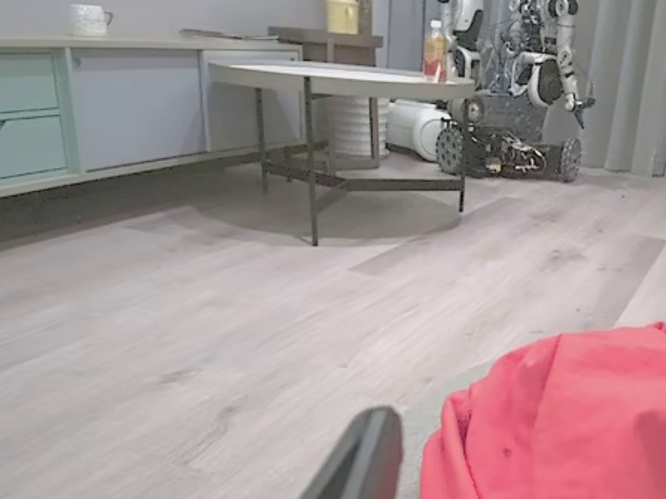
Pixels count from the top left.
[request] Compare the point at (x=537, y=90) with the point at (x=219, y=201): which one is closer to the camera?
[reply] The point at (x=219, y=201).
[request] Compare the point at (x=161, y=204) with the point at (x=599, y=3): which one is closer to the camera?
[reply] The point at (x=161, y=204).
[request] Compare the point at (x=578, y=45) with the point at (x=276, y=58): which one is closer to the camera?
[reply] The point at (x=276, y=58).
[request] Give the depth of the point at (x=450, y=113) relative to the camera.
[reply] Around 3.43 metres.
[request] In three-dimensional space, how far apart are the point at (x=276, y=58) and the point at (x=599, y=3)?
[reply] Around 1.81 metres.
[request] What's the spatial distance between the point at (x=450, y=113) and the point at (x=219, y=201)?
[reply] Around 1.24 metres.
